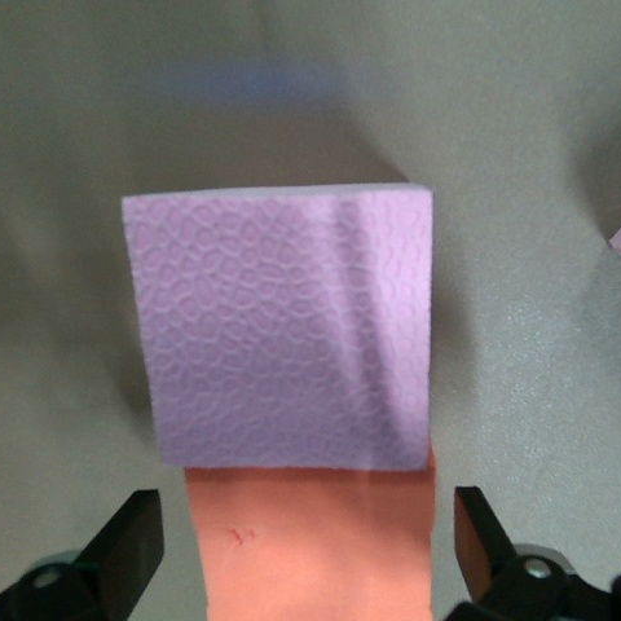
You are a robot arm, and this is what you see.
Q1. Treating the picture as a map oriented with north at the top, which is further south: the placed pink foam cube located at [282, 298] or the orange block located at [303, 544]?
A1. the orange block

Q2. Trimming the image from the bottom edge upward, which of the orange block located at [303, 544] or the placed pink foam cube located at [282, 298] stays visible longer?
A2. the placed pink foam cube

